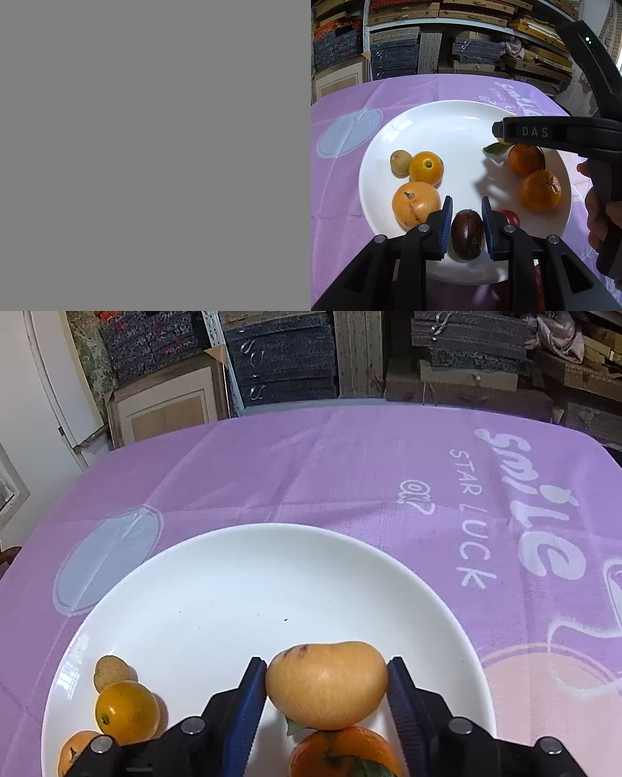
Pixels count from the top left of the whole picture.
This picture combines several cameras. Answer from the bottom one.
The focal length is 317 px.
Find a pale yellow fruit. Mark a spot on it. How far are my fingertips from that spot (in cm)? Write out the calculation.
Where the fingertips would meet: pixel (329, 675), depth ≈ 12.9 cm
Pale yellow fruit: pixel (327, 684), depth ≈ 10.6 cm
Forward = object depth - fingertip depth = 10.6 - 12.9 = -2.3 cm
Right of the fingertips ≈ -0.1 cm
Down from the fingertips ≈ -0.3 cm
Straight-line distance = √(forward² + right² + down²) = √((-2.3)² + (-0.1)² + (-0.3)²) = 2.3 cm
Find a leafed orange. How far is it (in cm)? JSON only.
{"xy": [341, 774], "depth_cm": 9.5}
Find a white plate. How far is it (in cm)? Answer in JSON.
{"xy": [238, 589], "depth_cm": 19.9}
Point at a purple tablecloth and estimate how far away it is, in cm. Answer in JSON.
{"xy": [382, 466], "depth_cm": 29.4}
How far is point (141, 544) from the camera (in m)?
0.28
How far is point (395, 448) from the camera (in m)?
0.31
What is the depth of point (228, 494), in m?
0.30
